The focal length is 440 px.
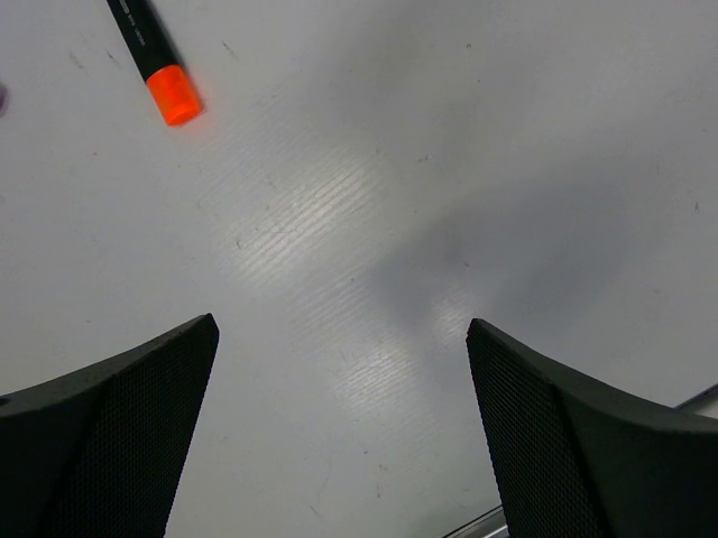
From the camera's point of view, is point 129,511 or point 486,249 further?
point 486,249

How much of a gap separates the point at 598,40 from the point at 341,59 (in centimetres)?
16.1

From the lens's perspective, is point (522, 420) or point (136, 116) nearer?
point (522, 420)

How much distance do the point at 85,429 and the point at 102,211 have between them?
0.298 metres

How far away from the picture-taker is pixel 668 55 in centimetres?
26.5

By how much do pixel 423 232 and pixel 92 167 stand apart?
25.0 cm

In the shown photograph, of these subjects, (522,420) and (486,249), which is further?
(486,249)

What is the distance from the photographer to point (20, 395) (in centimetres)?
7.9

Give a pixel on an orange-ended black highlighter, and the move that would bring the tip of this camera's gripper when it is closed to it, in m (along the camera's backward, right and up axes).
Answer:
[157, 56], offset (-0.143, -0.128, 0.162)

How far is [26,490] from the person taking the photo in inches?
2.61

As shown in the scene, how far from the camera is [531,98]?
0.279m

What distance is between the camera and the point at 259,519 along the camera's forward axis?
35.4 cm

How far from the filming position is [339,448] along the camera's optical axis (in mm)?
334

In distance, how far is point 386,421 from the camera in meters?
0.326

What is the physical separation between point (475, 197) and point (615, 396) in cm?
22.5

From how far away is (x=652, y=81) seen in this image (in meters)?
0.268

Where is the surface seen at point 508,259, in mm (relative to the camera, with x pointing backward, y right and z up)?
(-296, 102, 8)

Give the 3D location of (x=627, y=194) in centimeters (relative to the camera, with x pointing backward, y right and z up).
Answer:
(-28.0, 17.4, 5.0)
